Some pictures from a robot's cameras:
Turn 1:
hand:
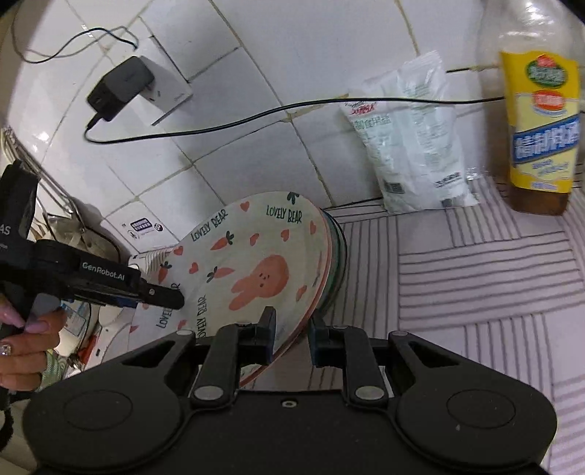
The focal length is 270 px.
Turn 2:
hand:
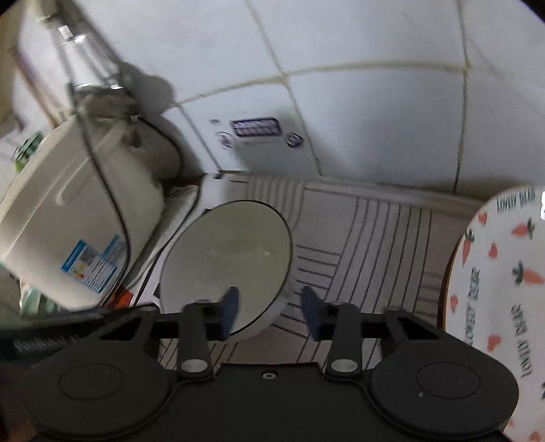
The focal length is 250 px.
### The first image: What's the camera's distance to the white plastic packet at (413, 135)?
20.7 cm

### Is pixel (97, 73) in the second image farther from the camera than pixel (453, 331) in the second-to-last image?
yes

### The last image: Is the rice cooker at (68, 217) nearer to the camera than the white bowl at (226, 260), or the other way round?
the white bowl

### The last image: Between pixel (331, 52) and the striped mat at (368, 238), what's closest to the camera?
pixel (331, 52)

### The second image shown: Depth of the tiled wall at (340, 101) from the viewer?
19.8 cm

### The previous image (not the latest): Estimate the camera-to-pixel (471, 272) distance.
20.5 cm

